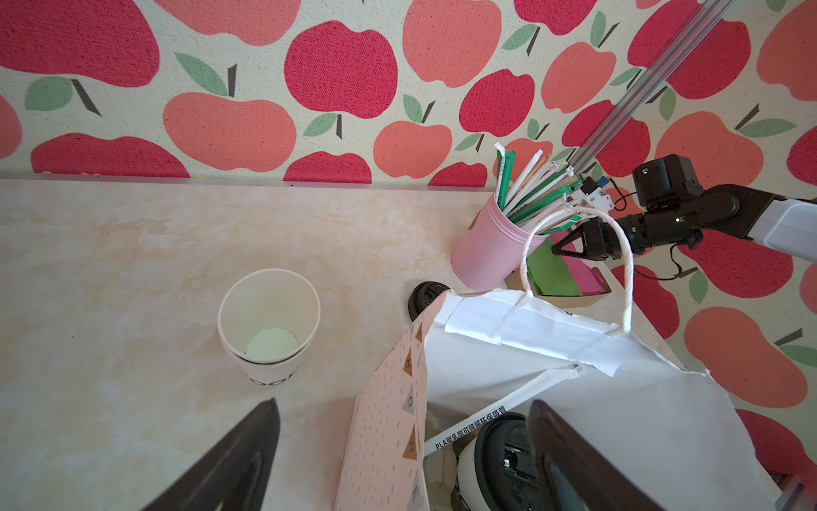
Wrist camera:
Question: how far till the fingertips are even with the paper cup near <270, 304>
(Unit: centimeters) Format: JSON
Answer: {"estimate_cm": 20.2}

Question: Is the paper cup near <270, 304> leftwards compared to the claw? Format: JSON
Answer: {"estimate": true}

